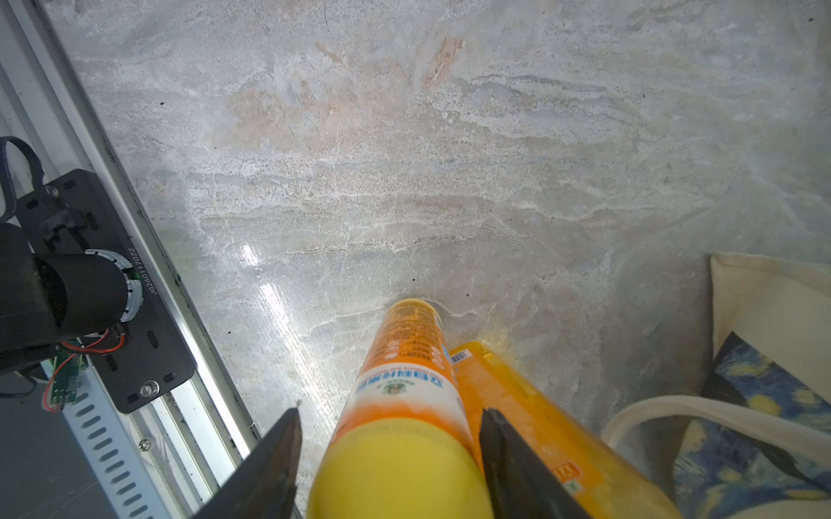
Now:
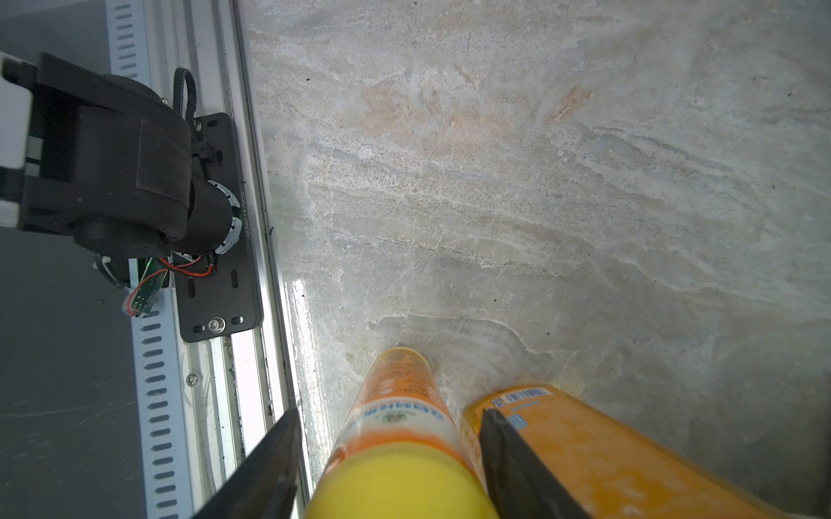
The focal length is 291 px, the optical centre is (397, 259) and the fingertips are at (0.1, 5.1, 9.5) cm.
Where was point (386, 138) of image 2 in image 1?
[266, 147]
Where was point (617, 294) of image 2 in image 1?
[522, 239]
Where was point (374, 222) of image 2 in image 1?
[279, 239]
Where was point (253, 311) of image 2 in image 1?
[183, 363]
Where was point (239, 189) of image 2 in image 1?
[126, 246]
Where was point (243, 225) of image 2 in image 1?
[143, 283]
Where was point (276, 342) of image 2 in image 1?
[219, 382]
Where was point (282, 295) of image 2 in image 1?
[211, 336]
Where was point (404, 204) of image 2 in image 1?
[304, 212]
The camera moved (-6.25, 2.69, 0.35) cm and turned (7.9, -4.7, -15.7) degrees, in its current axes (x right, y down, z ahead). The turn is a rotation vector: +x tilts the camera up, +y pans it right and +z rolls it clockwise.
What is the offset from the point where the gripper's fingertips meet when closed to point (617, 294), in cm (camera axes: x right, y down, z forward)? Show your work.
Match in image 1: (522, 239)
Lens distortion: small
Without the rotation = (522, 239) rotated by (-7.9, 4.7, 15.7) degrees = (548, 318)
Disparity in x = 548 - 617 = -69 px
Pixels from centre = 548 - 397 = 151 px
Depth = (focal length * move right - pixels from centre * move ahead) / disparity = (291 * (-6.25) - 151 * 0.35) / (-69) = (-1818.75 - 52.85) / (-69) = -1871.6 / (-69) = 27.1 cm
Right of the camera ≈ 20.6 cm
Down from the camera ≈ 3.0 cm
From the fingertips = (right, down, depth) - fingertips = (20.6, 3.0, 27.1) - (0.1, 5.1, 9.5) = (20.5, -2.1, 17.6) cm
Between the fingers? no
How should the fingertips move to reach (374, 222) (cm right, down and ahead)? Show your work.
Match in image 1: (279, 239)
Lens distortion: small
Without the rotation = (279, 239) rotated by (-7.9, 4.7, 15.7) degrees = (310, 252)
Disparity in x = 310 - 374 = -64 px
Pixels from centre = 310 - 397 = -87 px
Depth = (focal length * move right - pixels from centre * move ahead) / disparity = (291 * (-6.25) - (-87) * 0.35) / (-64) = (-1818.75 - (-30.45)) / (-64) = -1788.3 / (-64) = 27.9 cm
Right of the camera ≈ -2.2 cm
Down from the camera ≈ -3.3 cm
From the fingertips = (right, down, depth) - fingertips = (-2.2, -3.3, 27.9) - (0.1, 5.1, 9.5) = (-2.3, -8.4, 18.4) cm
Between the fingers? no
